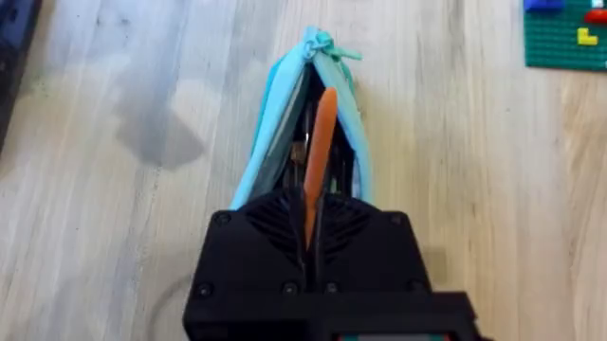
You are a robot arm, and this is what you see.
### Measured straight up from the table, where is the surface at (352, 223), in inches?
6.8 inches

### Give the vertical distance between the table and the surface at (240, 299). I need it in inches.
8.1 inches

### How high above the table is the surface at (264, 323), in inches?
8.3 inches

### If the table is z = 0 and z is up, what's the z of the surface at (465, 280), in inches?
0.0 inches

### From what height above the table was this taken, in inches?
12.1 inches

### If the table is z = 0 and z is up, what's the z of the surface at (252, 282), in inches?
7.7 inches

